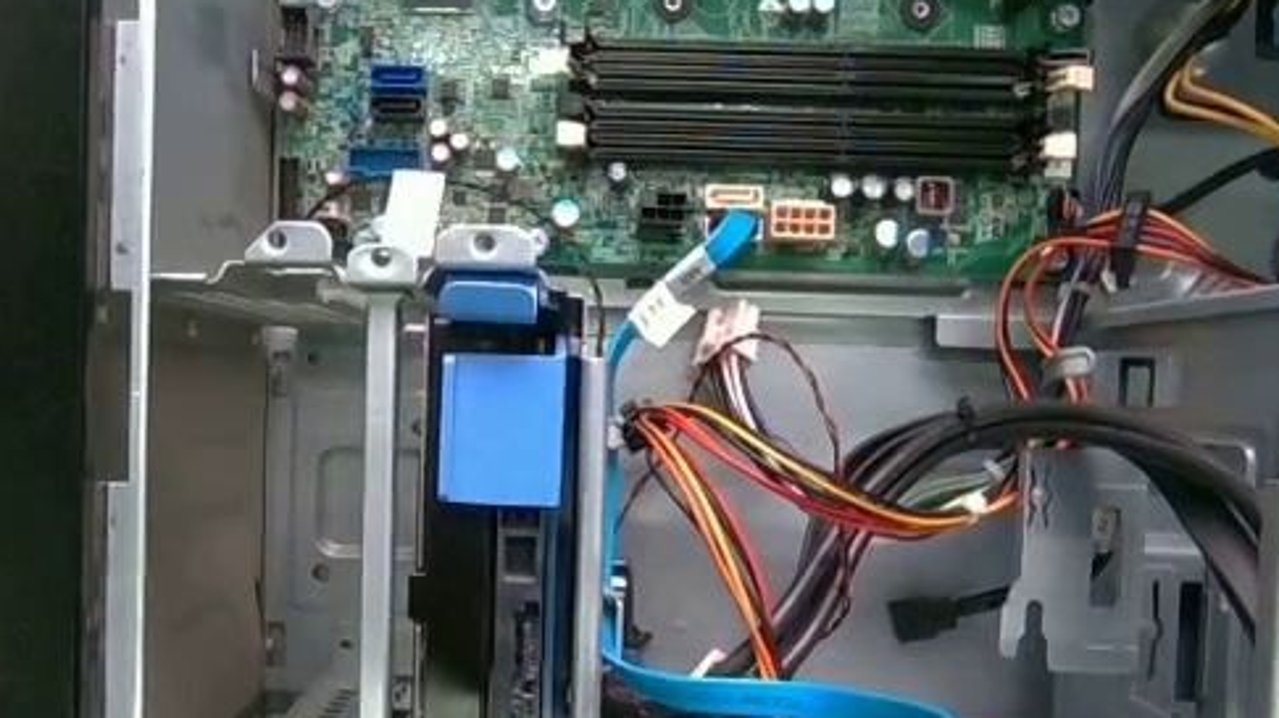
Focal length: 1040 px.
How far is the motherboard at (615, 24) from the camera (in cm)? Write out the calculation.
True size ≈ 24.0 cm
Endpoints: (285, 22), (1083, 28)
Apparent size = √((1083 − 285)² + (28 − 22)²) = 798 px
Distance = focal length × true size / apparent size = 1040 × 24.0 / 798 = 31.3 cm
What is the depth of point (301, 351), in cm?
33.5
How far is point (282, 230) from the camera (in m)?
0.179
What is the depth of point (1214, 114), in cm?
27.0
